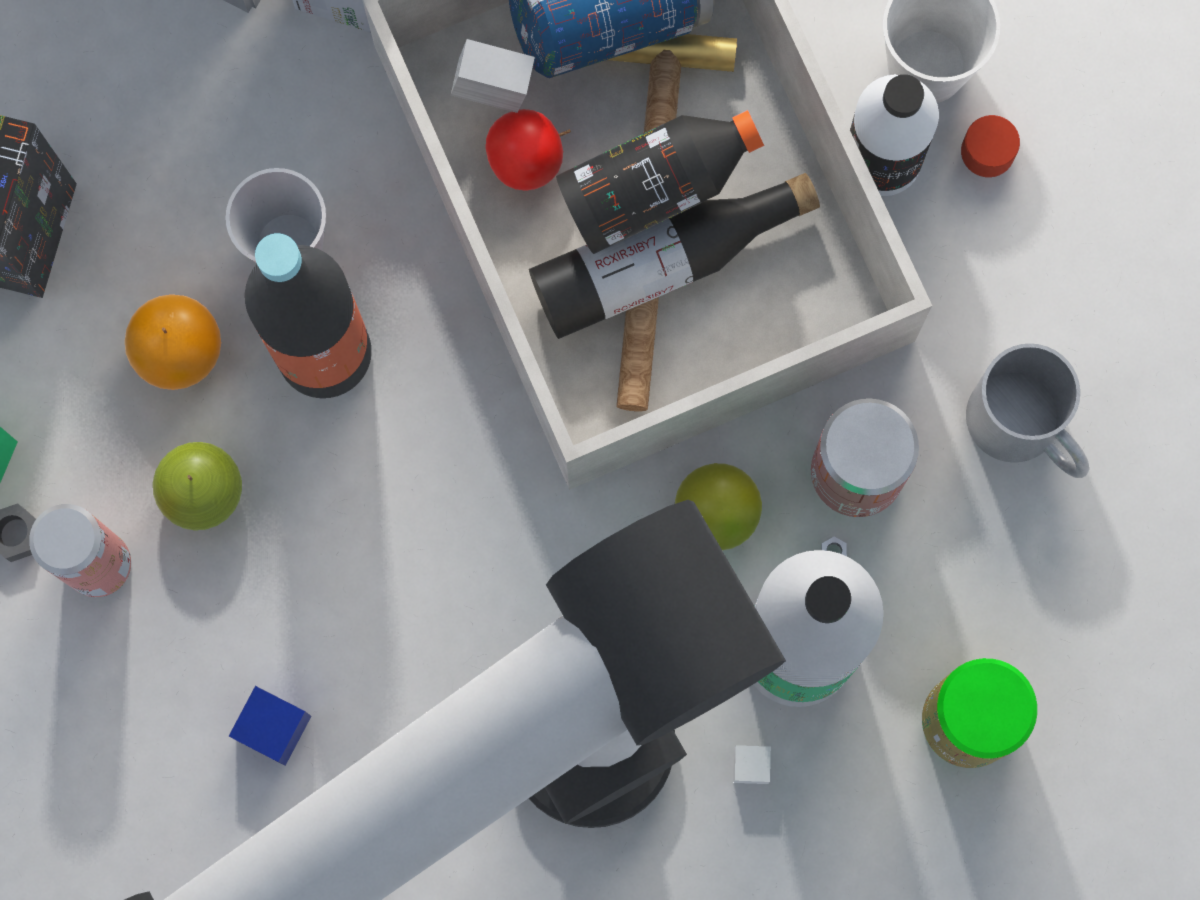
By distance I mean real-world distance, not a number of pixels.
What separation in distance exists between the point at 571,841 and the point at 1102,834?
0.409 metres

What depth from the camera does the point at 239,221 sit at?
209.1cm

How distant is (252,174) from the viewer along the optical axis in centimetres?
207.1

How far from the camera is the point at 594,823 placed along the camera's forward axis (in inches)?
79.85

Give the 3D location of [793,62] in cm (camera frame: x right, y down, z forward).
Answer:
(15.1, -30.2, 208.6)

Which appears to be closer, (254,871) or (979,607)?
(254,871)

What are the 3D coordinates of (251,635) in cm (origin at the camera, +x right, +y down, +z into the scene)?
(-27.2, 14.5, 209.0)

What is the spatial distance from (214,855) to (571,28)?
2.277 ft

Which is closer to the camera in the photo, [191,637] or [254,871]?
[254,871]

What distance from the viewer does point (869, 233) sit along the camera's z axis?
6.811ft

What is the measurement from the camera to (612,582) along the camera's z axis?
1.495 metres

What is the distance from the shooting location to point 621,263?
81.65 inches

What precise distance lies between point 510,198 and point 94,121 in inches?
13.57

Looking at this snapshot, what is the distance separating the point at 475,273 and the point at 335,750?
0.392 m

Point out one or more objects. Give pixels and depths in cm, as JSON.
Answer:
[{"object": "block", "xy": [752, 764], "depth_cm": 204.2}, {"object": "bottle", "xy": [654, 176], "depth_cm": 202.5}]

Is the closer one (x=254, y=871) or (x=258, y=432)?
(x=254, y=871)

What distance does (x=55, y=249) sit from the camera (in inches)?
84.36

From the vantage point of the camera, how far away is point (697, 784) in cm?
206.6
